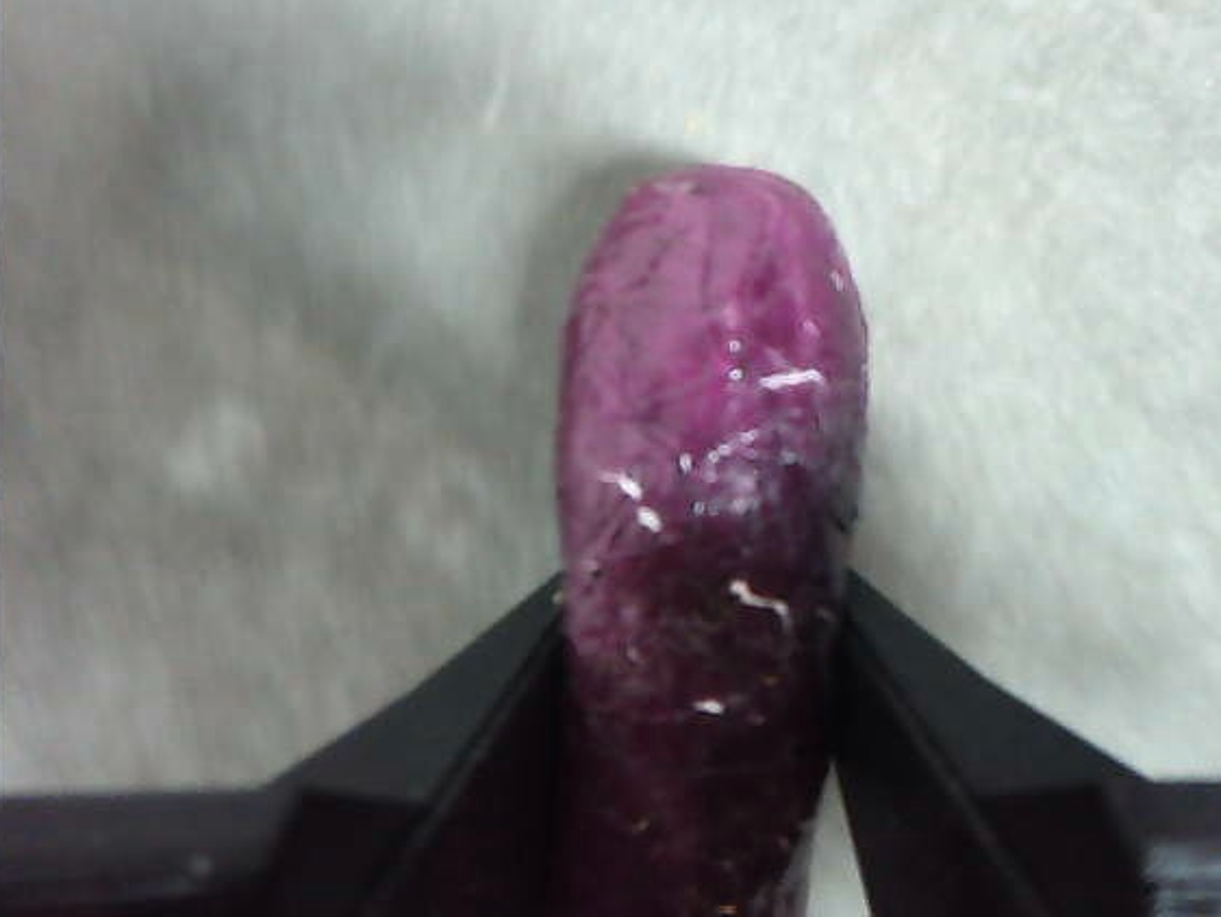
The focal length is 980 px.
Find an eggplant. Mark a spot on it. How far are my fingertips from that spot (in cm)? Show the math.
Where the fingertips would meet: pixel (700, 596), depth ≈ 13.3 cm
Eggplant: pixel (711, 526), depth ≈ 9.7 cm
Ahead = object depth - fingertip depth = 9.7 - 13.3 = -3.6 cm
Right of the fingertips ≈ 0.1 cm
Down from the fingertips ≈ -1.4 cm
Total distance = sqrt(ahead^2 + right^2 + down^2) = sqrt((-3.6)^2 + 0.1^2 + (-1.4)^2) = 3.9 cm
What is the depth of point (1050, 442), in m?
0.149
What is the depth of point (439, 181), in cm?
15.8
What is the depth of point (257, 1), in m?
0.163
